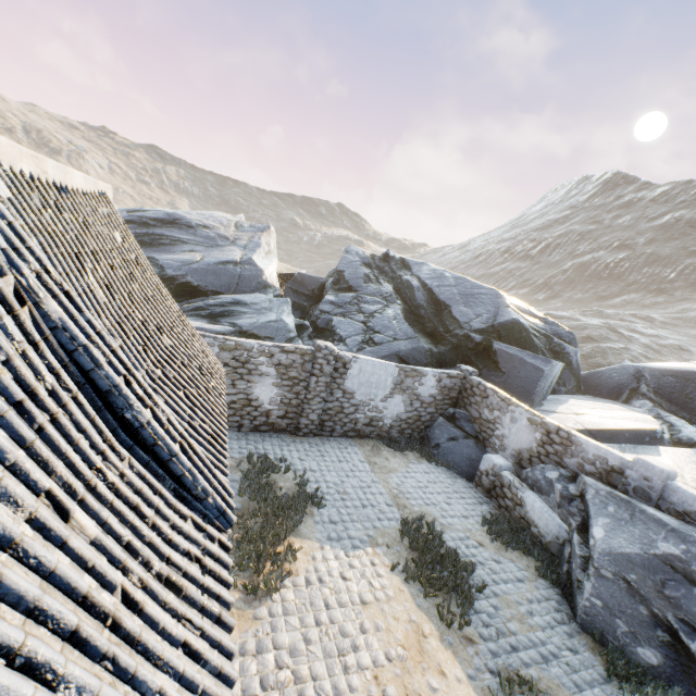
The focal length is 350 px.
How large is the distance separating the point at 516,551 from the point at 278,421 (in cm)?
756

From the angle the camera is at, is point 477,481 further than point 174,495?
Yes

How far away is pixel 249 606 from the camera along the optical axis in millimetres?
5832

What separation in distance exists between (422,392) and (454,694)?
8604 mm

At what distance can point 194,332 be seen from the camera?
6.89m

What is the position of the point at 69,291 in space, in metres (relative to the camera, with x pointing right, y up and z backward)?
(-2.26, 0.45, -2.82)

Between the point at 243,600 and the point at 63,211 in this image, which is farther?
the point at 243,600

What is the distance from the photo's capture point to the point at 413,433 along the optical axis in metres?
13.5

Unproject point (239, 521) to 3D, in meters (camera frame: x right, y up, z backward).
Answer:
(-2.30, -3.69, -7.41)

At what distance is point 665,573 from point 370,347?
35.4 ft

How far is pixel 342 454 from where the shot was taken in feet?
37.2

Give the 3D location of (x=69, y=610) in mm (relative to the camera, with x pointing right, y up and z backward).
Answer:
(-1198, -1128, -1495)

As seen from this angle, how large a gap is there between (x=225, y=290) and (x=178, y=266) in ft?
7.88

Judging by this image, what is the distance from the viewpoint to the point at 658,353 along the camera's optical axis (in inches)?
1342

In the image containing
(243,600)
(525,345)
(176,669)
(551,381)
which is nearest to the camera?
(176,669)

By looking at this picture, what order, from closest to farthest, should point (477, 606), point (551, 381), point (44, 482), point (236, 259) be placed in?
point (44, 482) → point (477, 606) → point (551, 381) → point (236, 259)

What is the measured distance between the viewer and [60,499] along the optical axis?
1805 millimetres

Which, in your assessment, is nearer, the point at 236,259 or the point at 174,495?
the point at 174,495

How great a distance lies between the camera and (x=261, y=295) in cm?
1766

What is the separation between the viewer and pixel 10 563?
4.63 ft

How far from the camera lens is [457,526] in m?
9.26

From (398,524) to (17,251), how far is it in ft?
29.1

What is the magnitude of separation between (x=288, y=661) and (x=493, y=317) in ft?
50.4
